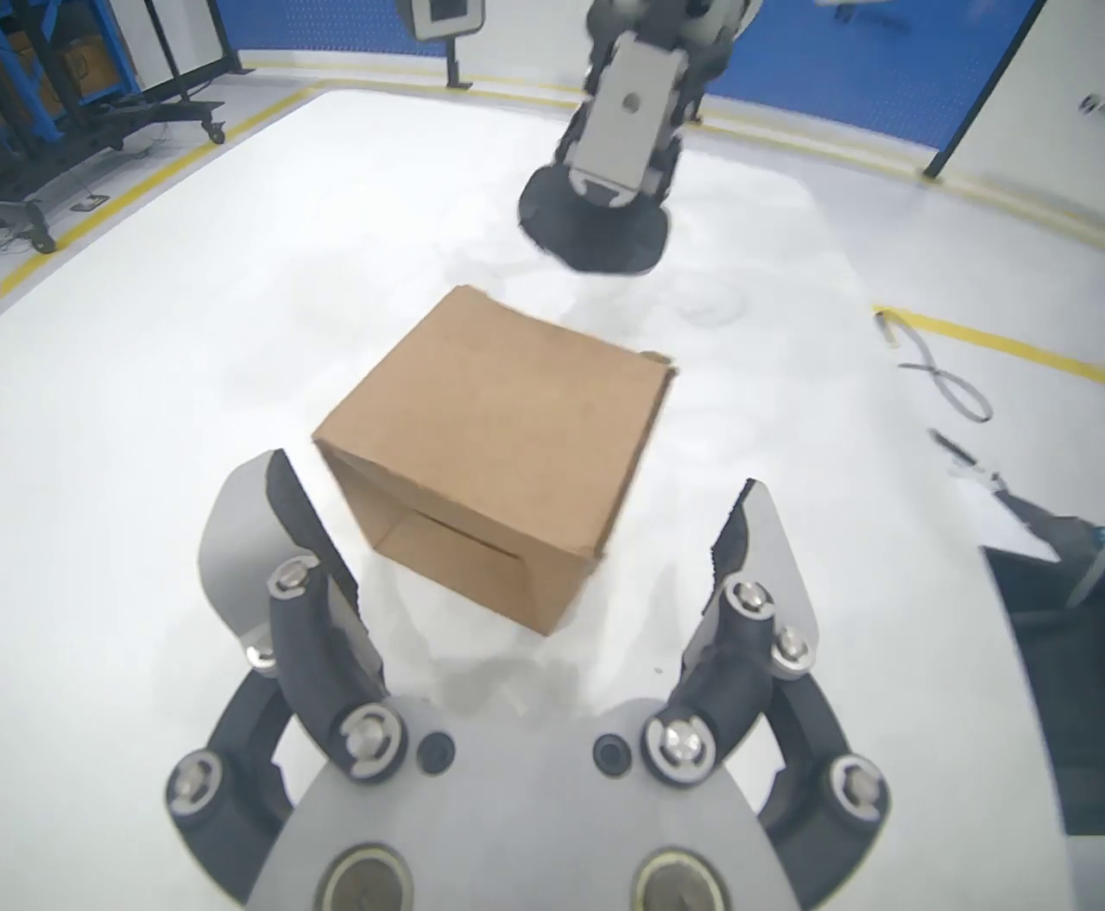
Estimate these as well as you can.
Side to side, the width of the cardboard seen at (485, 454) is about 7.9 centimetres.
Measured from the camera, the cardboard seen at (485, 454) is 10.5 centimetres away.
